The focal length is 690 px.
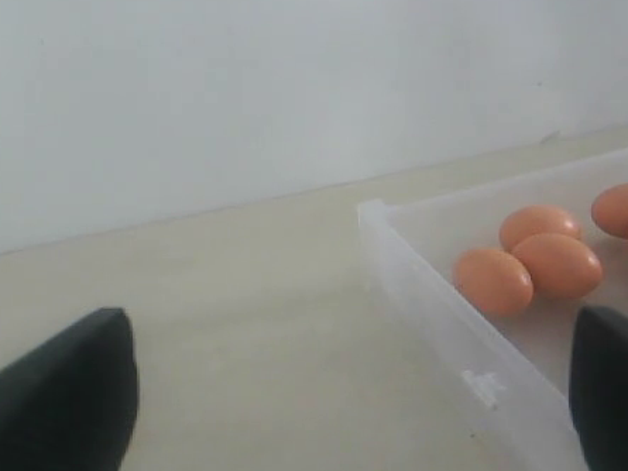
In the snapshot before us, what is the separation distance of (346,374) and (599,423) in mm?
322

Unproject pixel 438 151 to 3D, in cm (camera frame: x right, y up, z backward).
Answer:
(12.3, 8.3, -68.0)

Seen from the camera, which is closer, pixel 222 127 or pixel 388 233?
pixel 388 233

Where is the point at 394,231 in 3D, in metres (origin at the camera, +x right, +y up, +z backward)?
(0.048, 0.002, -0.410)

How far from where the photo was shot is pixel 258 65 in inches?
23.34

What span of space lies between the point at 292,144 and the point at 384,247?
23.6 cm

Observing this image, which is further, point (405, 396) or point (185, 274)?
point (185, 274)

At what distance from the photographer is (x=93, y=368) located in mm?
107

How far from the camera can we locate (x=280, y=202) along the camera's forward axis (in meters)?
0.654

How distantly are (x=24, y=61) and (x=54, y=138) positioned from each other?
0.067m

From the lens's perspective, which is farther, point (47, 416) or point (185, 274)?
point (185, 274)

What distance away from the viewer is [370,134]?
2.141ft

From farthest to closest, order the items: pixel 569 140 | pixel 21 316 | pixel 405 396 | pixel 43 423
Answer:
1. pixel 569 140
2. pixel 21 316
3. pixel 405 396
4. pixel 43 423

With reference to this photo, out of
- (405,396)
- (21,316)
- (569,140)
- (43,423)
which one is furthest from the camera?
(569,140)

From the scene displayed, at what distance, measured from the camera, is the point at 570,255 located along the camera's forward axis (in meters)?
0.412

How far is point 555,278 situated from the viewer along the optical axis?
0.409 metres

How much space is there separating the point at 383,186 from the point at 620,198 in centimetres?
24.4

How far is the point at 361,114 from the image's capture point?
64.0 cm

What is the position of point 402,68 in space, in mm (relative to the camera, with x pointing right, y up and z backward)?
(81, 153, -626)

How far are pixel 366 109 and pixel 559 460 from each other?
0.400 metres

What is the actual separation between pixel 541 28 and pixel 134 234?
422 mm

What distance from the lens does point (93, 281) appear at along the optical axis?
0.569m

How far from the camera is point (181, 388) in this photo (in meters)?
0.434
